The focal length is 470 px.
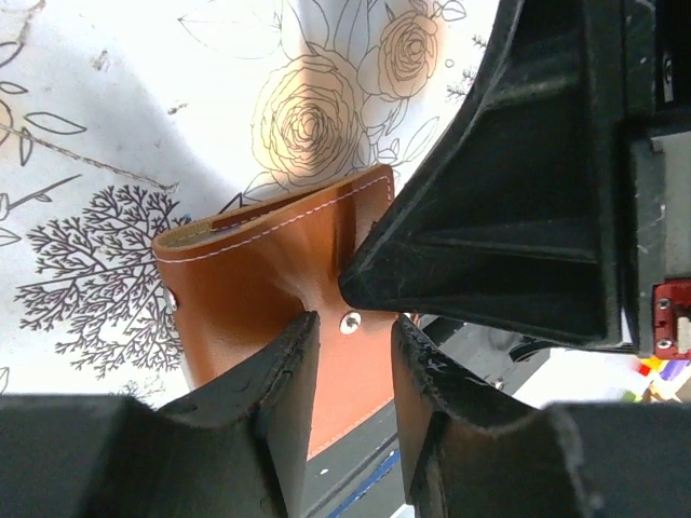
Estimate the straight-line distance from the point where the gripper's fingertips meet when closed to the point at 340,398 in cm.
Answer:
4.3

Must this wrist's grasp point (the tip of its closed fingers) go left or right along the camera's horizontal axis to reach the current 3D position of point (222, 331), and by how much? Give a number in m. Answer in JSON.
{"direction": "left", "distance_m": 0.036}

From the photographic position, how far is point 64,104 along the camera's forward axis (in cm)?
9.8

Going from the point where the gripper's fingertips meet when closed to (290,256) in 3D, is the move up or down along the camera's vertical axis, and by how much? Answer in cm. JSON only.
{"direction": "up", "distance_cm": 2.1}

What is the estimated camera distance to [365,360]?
177 millimetres

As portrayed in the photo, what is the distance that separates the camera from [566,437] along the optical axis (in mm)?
32

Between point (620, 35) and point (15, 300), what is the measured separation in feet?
0.44

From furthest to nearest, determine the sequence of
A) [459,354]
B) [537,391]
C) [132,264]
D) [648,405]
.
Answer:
[537,391] > [459,354] > [132,264] > [648,405]

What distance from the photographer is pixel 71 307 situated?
116mm

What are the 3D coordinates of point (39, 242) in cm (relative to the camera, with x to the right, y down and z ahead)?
(-6.9, -0.4, 10.6)

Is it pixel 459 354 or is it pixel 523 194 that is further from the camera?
pixel 459 354

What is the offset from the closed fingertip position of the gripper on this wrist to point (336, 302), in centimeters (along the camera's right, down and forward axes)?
(-0.5, -0.6, 0.6)

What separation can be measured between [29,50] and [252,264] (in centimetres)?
6.5

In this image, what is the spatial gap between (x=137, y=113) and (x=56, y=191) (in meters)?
0.03

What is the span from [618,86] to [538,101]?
18 millimetres

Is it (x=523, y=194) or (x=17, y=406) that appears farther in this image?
(x=523, y=194)

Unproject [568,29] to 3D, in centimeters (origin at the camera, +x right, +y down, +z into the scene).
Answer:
(4.0, -4.2, 8.3)

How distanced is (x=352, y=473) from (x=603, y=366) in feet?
1.19

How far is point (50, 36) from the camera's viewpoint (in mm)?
91

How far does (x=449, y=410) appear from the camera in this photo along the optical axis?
7.1 cm

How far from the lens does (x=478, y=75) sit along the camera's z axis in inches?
3.55

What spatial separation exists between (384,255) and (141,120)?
0.07 m

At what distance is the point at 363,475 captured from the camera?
25.0 cm

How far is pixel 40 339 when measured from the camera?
115 mm

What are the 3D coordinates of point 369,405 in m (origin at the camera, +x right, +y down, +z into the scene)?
(0.010, 0.060, 0.190)

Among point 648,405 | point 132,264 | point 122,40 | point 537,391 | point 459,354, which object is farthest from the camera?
point 537,391

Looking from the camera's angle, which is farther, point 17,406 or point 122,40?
point 122,40
